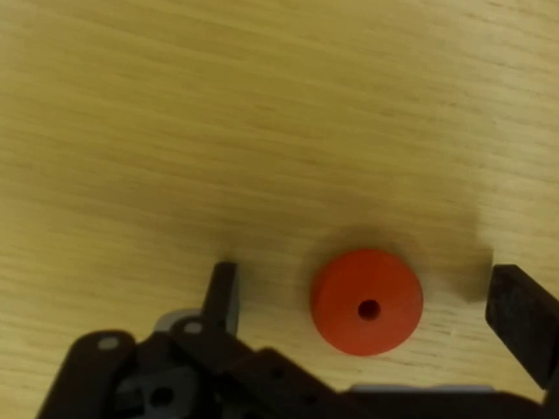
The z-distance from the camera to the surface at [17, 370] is 162 millimeters.
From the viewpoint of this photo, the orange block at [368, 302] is 159 millimeters away.
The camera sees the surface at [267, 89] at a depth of 141 millimeters.
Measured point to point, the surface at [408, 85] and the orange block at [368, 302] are 71 millimeters apart.
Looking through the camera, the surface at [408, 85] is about 144 millimeters away.
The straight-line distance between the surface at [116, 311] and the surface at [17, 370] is 42 millimeters.
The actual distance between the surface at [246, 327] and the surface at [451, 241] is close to 76 millimeters.
